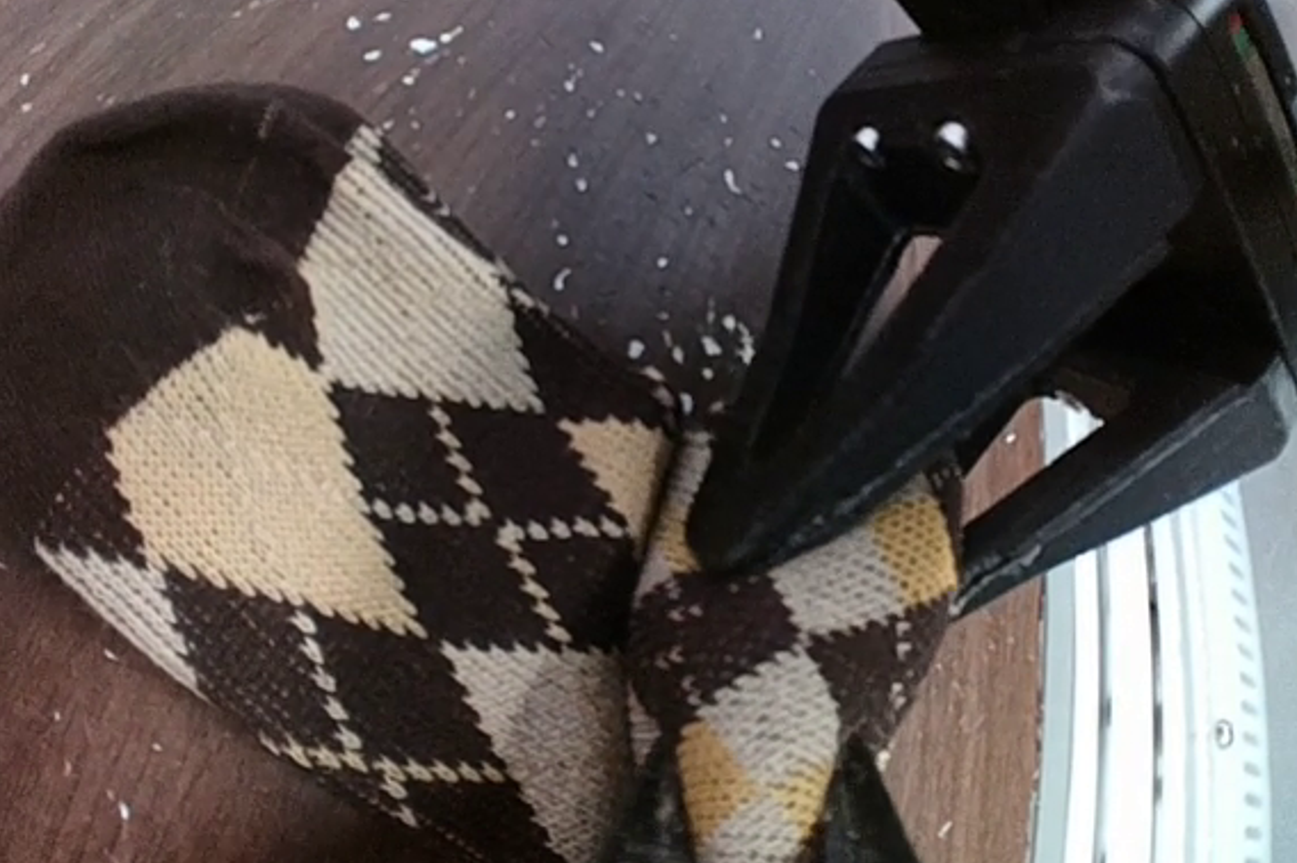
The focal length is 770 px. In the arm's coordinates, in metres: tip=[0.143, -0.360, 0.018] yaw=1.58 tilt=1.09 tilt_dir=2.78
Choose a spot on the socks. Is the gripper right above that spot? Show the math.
Socks: pixel (341, 469)
Where the gripper would land: (691, 769)
Offset right in the picture ~ -0.059 m
Offset up in the picture ~ 0.032 m
Picture right, in the arm's axes = (cos(yaw), sin(yaw)) = (cos(1.58), sin(1.58)) = (-0.009, 1.000)
Picture up, in the arm's axes = (-sin(yaw), cos(yaw)) = (-1.000, -0.009)
Move = offset right * picture right + offset up * picture up = -0.059 * (-0.009, 1.000) + 0.032 * (-1.000, -0.009) = (-0.031, -0.059) m
Goal = tip + move = (0.143, -0.360) + (-0.031, -0.059) = (0.112, -0.419) m
Distance to move = sqrt((-0.031)**2 + (-0.059)**2) = 0.067 m
Lined up (within 0.02 m)? 0.067 >= 0.02, so no
